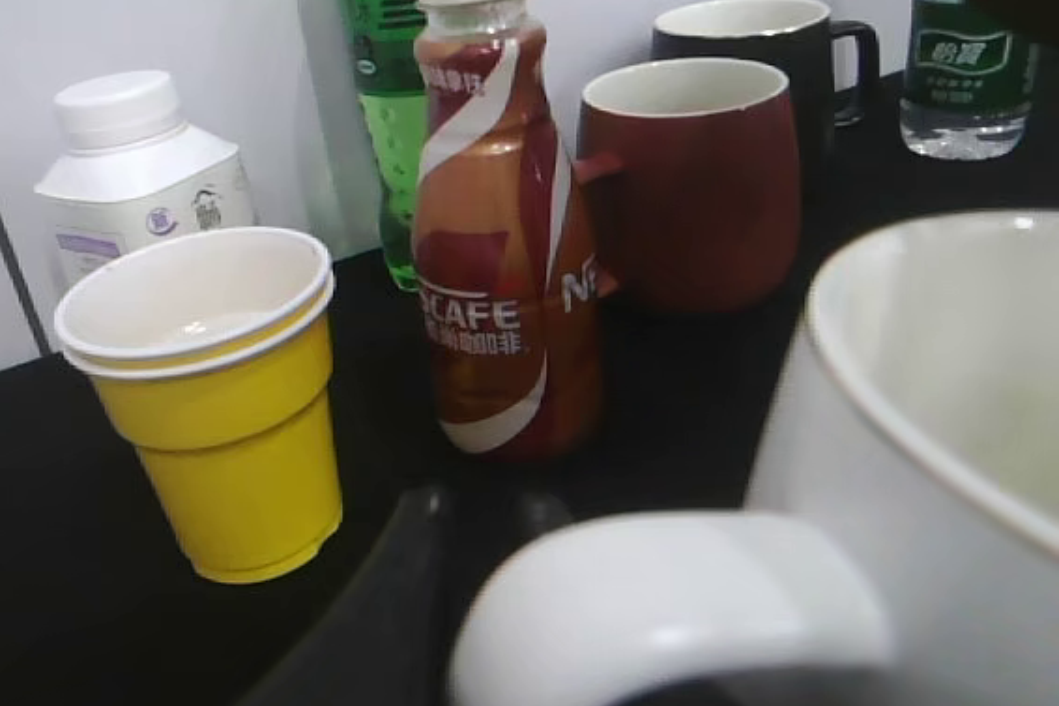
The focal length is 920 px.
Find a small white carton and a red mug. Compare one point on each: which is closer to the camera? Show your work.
Small white carton: at (143, 175), depth ~ 29.2 cm
Red mug: at (683, 175), depth ~ 33.1 cm
Depths: 29.2 < 33.1
Closer to the camera: small white carton
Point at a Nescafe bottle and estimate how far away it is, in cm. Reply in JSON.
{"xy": [496, 250], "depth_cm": 25.6}
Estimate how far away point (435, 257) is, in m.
0.266
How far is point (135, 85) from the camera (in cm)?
29.8
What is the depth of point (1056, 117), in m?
0.485
